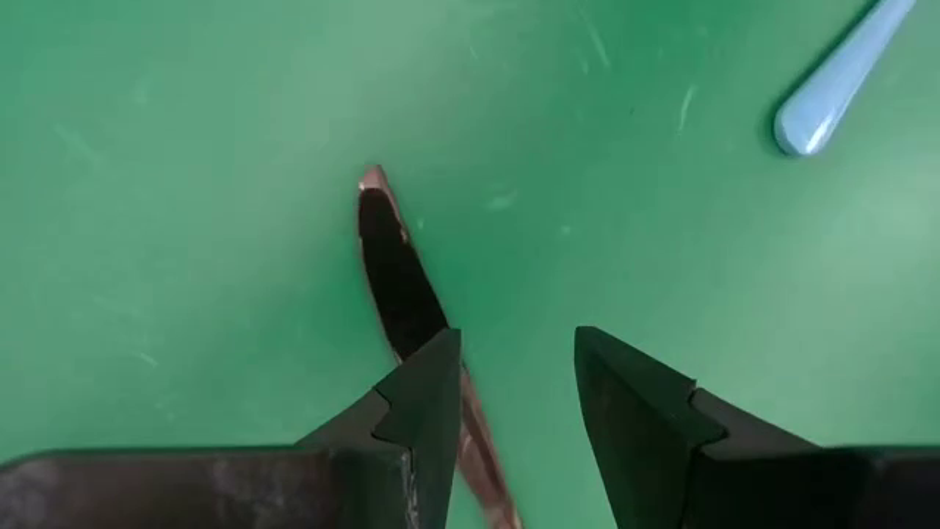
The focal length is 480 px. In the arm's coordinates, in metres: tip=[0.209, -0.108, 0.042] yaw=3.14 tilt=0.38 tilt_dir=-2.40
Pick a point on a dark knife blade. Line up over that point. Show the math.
Dark knife blade: pixel (413, 316)
Spot straight below the gripper: (459, 312)
Offset right in the image ≈ -0.016 m
Offset up in the image ≈ 0.000 m
Image right, in the arm's axes = (cos(yaw), sin(yaw)) = (cos(3.14), sin(3.14)) = (-1.000, 0.002)
Image up, in the arm's axes = (-sin(yaw), cos(yaw)) = (-0.002, -1.000)
Move = offset right · image right + offset up · image up = -0.016 · (-1.000, 0.002) + 0.000 · (-0.002, -1.000) = (0.016, 0.000) m
Goal = tip + move = (0.209, -0.108) + (0.016, 0.000) = (0.225, -0.108) m
Length of the move = √(0.016² + 0.000²) = 0.016 m
Already lined up (within 0.02 m)? 0.016 < 0.02, so yes
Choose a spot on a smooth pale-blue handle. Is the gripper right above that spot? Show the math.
Smooth pale-blue handle: pixel (811, 112)
Spot straight below the gripper: (459, 312)
Offset right in the image ≈ 0.139 m
Offset up in the image ≈ 0.072 m
Image right, in the arm's axes = (cos(yaw), sin(yaw)) = (cos(3.14), sin(3.14)) = (-1.000, 0.002)
Image up, in the arm's axes = (-sin(yaw), cos(yaw)) = (-0.002, -1.000)
Move = offset right · image right + offset up · image up = 0.139 · (-1.000, 0.002) + 0.072 · (-0.002, -1.000) = (-0.139, -0.072) m
Goal = tip + move = (0.209, -0.108) + (-0.139, -0.072) = (0.070, -0.180) m
Length of the move = √((-0.139)² + (-0.072)²) = 0.157 m
Lined up (within 0.02 m)? 0.157 ≥ 0.02, so no
